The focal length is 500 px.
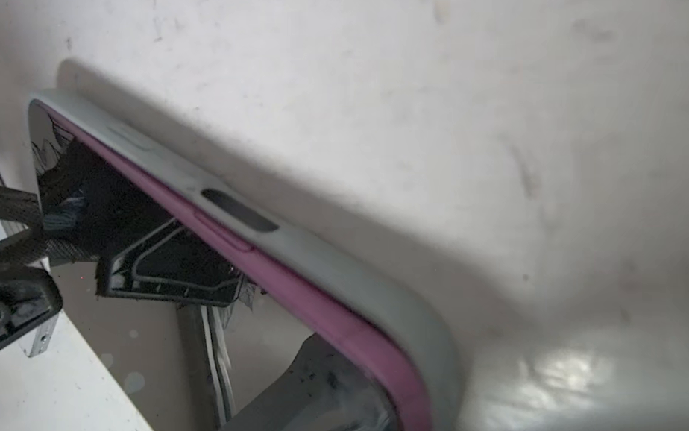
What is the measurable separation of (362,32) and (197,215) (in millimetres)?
44

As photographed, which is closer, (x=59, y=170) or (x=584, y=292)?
(x=584, y=292)

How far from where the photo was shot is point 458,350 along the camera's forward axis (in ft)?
0.266

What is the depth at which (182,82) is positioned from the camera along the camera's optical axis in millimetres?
109

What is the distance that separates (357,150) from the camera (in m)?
0.082

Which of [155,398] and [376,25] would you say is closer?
[376,25]

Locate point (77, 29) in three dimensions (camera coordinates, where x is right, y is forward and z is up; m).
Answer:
(-0.071, 0.138, 0.046)

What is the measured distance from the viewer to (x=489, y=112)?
2.56 inches

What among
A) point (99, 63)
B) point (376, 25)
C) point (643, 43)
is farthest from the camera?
point (99, 63)

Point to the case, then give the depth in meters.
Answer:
(438, 355), 0.079 meters

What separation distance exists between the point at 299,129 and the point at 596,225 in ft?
0.164

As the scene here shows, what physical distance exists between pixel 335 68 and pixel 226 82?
29 millimetres

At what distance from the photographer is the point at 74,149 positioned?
5.42 inches

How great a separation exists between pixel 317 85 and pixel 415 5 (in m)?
0.022

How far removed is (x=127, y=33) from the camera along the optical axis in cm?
11.9

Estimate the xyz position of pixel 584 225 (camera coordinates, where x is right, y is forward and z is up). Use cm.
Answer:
(3.0, 6.2, -0.1)

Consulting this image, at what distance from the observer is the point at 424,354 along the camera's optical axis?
78 millimetres

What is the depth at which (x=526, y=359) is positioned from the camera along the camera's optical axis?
7.3 centimetres
